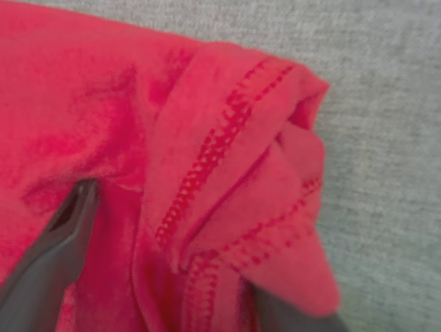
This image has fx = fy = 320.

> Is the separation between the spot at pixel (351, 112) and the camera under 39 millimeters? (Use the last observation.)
No.
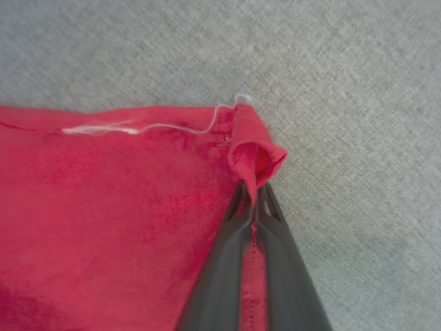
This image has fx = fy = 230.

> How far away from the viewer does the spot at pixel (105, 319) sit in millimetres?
107 millimeters from the camera.
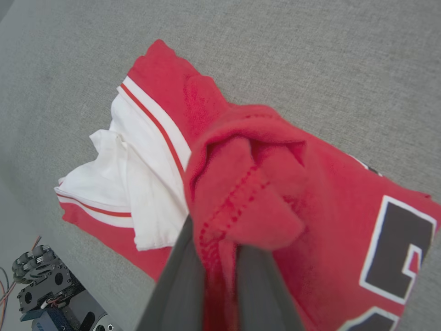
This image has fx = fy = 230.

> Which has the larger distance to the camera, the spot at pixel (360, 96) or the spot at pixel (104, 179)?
The spot at pixel (104, 179), by depth.
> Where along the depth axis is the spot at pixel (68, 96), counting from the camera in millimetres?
That's 261 millimeters.
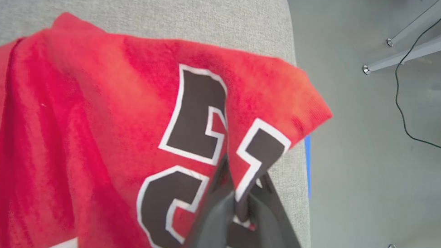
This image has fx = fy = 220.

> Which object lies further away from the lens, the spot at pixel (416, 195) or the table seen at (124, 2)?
The spot at pixel (416, 195) is the more distant one.
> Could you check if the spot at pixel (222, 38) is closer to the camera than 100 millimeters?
No.
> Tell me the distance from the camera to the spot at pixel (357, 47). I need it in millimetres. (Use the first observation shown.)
About 87 millimeters.
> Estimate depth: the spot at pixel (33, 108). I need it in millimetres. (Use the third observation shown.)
About 286 millimeters from the camera.
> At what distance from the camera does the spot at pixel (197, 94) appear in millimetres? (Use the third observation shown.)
Depth: 182 millimeters.
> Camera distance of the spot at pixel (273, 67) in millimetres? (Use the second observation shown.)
Approximately 89 millimeters.
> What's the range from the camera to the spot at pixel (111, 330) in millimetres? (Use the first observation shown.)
The camera is 104 millimeters from the spot at pixel (111, 330).
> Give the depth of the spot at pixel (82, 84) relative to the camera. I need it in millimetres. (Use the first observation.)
Depth: 92 millimeters.
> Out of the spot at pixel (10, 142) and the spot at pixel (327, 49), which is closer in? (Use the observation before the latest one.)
The spot at pixel (327, 49), it seems.
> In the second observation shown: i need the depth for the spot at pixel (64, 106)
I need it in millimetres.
96 millimeters.
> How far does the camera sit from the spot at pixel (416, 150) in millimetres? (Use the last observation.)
It's roughly 1058 millimeters from the lens.
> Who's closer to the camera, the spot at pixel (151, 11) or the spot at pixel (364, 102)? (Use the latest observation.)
The spot at pixel (151, 11) is the nearer one.
